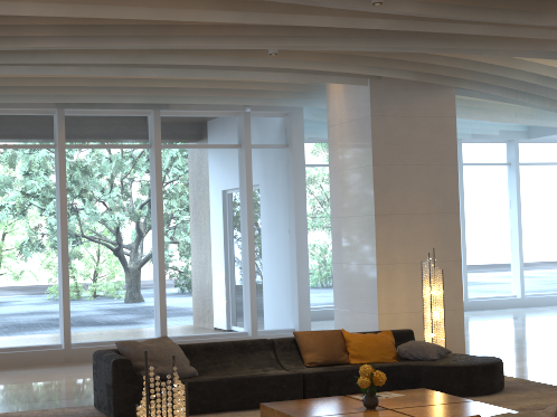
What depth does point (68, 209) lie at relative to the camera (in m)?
13.7

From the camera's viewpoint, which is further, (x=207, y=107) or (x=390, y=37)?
(x=207, y=107)

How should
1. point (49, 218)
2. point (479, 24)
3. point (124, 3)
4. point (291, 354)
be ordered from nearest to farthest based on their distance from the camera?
1. point (124, 3)
2. point (479, 24)
3. point (291, 354)
4. point (49, 218)

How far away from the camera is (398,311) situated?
12.7 metres

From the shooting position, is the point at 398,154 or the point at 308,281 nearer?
the point at 398,154

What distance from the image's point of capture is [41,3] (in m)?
7.95

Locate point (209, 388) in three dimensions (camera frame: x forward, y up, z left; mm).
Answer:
(9194, -1674, 642)

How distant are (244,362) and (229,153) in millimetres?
5281

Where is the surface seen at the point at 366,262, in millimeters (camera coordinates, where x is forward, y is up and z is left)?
(12816, -688, -1116)

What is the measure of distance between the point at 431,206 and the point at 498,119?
521 centimetres

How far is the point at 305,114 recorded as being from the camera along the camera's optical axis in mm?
15901

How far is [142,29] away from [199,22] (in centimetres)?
54

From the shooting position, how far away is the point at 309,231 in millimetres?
19408

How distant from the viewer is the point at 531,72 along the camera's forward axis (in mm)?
13673

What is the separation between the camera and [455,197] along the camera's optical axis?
42.8 feet

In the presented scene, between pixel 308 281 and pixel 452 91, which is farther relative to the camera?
pixel 308 281

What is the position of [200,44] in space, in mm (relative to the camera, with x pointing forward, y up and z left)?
(9474, 1574, 747)

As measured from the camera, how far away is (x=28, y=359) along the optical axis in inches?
520

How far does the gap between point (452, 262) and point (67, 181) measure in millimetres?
5353

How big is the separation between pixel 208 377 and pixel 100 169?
5.21m

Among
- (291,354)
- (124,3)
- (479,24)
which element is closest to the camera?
(124,3)

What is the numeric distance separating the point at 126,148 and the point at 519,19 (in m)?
6.65

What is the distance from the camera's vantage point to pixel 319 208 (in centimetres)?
1952
